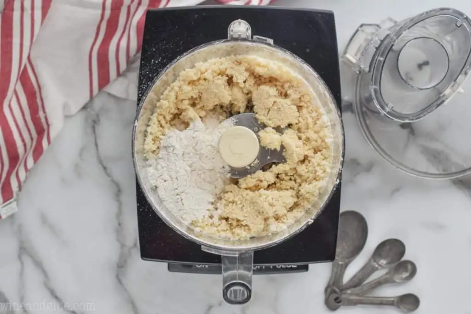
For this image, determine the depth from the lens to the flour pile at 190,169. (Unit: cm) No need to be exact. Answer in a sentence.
Measured from the camera, the flour pile at 190,169 is 83 cm away.

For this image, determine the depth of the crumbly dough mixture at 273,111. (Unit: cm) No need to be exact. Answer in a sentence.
Measured from the camera, the crumbly dough mixture at 273,111 is 84 cm away.

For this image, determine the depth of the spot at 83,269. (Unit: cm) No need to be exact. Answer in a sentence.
Measured from the camera, the spot at 83,269 is 98 cm away.

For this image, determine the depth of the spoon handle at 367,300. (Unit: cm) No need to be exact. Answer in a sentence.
Measured from the camera, the spoon handle at 367,300 is 96 cm away.

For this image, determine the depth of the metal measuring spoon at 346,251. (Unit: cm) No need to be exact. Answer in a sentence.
Measured from the camera, the metal measuring spoon at 346,251 is 95 cm away.

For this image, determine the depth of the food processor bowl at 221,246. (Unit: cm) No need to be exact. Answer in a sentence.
Measured from the camera, the food processor bowl at 221,246 is 83 cm away.

